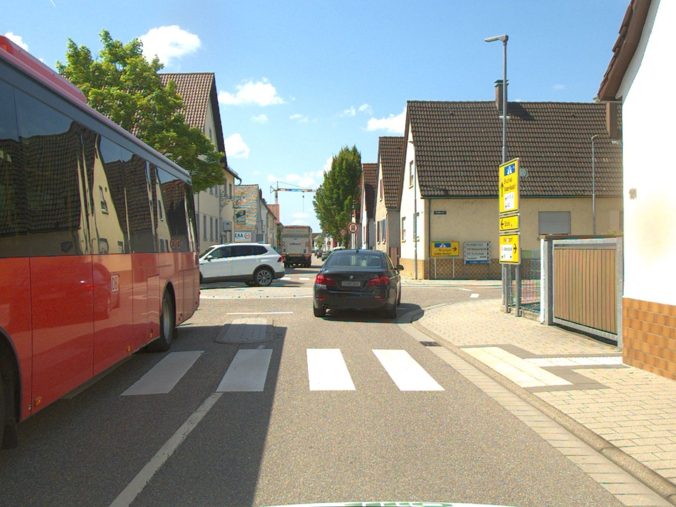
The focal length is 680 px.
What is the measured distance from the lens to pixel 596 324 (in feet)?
37.0

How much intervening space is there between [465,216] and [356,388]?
25820 mm

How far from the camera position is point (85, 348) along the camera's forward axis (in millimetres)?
6370

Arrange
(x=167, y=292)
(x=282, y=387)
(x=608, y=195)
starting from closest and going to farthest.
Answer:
1. (x=282, y=387)
2. (x=167, y=292)
3. (x=608, y=195)

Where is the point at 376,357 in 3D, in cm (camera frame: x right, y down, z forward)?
(54, 141, 971)

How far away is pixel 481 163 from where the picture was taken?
33721 millimetres

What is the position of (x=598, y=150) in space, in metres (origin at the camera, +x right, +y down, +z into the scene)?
(13.36, -5.02, 34.48)

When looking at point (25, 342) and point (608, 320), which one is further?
point (608, 320)

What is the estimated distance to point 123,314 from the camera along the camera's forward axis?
7.72 metres

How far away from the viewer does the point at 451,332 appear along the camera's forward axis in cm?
1245

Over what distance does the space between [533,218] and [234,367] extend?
26.5m

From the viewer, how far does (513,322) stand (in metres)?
13.7

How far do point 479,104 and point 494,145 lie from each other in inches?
117

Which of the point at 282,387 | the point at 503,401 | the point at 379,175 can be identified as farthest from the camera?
the point at 379,175

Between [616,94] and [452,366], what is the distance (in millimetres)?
4055

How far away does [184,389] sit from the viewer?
7.52m

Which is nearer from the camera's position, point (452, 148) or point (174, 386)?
point (174, 386)

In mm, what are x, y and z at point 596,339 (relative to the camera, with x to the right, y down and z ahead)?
(4292, 1367, 11203)

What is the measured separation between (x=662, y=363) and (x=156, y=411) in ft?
18.7

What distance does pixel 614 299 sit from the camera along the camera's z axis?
411 inches

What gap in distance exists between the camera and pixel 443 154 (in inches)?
1342

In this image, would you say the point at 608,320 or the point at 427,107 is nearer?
the point at 608,320

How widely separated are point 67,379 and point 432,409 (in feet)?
10.9
